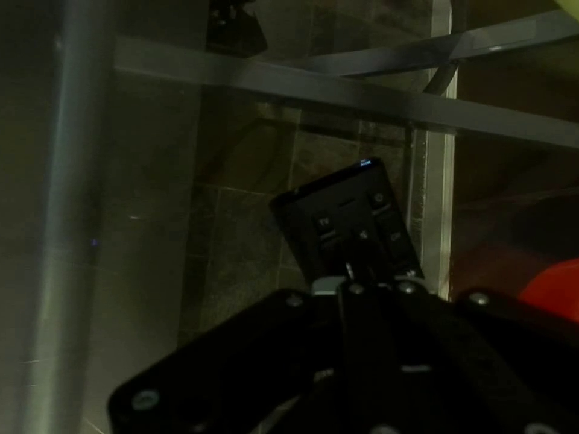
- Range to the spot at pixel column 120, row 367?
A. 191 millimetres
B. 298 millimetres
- A.
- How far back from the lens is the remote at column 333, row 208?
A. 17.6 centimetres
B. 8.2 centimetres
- A.
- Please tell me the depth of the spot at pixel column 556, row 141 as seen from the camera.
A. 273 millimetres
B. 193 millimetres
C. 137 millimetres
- A.
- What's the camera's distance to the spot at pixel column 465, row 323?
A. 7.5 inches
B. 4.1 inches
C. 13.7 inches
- B.
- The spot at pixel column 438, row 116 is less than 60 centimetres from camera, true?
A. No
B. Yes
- B.
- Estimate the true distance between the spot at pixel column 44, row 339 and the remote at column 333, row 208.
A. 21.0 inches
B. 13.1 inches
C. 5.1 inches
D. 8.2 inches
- C.
